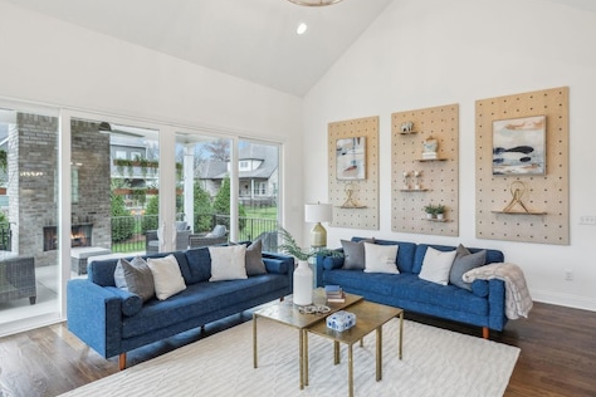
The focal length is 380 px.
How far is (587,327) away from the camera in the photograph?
3759 mm

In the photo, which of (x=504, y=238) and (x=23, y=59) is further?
(x=504, y=238)

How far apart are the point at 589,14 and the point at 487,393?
171 inches

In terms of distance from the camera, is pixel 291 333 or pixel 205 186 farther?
pixel 205 186

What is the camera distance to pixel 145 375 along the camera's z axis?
9.67 ft

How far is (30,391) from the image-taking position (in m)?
2.75

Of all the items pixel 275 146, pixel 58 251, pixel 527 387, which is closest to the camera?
pixel 527 387

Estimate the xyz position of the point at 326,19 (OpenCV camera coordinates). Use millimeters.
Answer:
(420, -2614, 5532)

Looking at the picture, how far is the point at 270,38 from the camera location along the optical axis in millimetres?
5438

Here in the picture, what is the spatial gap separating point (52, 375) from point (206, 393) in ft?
4.31

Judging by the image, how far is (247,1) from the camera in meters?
4.73

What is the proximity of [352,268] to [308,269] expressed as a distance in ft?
5.20

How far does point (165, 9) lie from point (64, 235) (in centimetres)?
278

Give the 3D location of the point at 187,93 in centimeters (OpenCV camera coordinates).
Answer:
(-151, -144, 527)

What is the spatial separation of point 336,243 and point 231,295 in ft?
9.90

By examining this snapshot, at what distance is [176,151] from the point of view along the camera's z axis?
5.21 meters

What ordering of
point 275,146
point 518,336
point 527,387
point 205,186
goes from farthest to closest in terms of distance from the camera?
point 275,146 > point 205,186 > point 518,336 > point 527,387

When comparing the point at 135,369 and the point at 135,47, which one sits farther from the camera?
the point at 135,47

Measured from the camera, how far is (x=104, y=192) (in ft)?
15.0

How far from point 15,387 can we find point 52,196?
2.07 meters

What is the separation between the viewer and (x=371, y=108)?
6.10m

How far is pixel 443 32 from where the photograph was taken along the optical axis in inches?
210

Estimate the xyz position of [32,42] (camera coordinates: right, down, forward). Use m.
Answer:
(-2.66, -1.57, 3.90)
